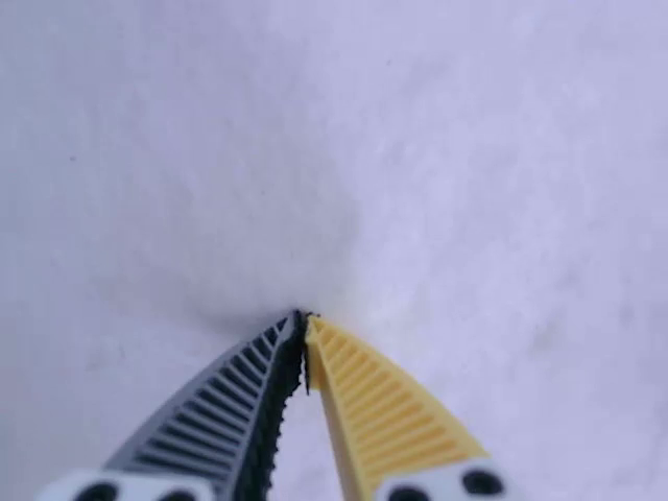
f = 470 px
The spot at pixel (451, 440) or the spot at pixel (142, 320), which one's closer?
spot at pixel (451, 440)
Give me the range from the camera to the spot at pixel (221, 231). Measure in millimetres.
117
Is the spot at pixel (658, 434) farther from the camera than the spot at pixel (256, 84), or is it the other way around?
spot at pixel (658, 434)
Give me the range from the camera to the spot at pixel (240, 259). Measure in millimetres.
119
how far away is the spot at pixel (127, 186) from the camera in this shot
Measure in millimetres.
114
